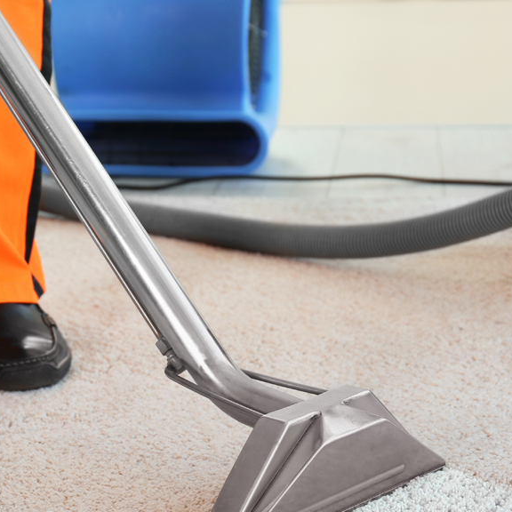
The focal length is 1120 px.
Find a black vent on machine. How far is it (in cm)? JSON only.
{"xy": [172, 142], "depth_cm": 246.5}
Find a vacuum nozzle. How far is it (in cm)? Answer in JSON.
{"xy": [311, 470], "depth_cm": 122.2}
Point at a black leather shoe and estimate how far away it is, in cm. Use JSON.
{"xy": [17, 346], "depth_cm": 149.3}
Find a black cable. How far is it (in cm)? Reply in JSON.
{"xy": [337, 177], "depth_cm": 230.9}
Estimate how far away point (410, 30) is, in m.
2.981
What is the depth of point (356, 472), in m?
1.256
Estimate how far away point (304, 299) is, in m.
1.720
